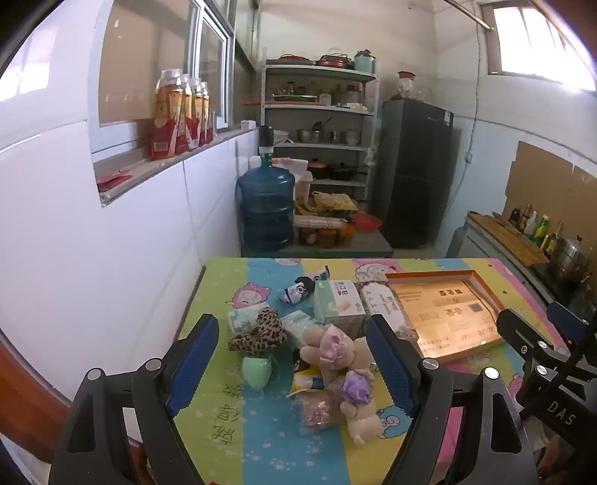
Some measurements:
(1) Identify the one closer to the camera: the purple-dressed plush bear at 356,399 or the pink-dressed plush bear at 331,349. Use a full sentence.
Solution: In the depth comparison of the purple-dressed plush bear at 356,399 and the pink-dressed plush bear at 331,349, the closer one is the purple-dressed plush bear.
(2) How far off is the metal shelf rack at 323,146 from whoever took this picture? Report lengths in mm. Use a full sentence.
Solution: The range from the camera to the metal shelf rack at 323,146 is 1863 millimeters.
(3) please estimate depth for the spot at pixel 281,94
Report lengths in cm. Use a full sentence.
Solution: The distance from the camera to the spot at pixel 281,94 is 175.4 centimeters.
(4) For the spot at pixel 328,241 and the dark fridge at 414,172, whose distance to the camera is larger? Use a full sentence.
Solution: In this photo, of the spot at pixel 328,241 and the dark fridge at 414,172, the more distant one is the dark fridge at 414,172.
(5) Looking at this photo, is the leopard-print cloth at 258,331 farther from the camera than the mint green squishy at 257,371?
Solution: Yes
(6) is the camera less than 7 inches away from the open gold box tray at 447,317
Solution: No
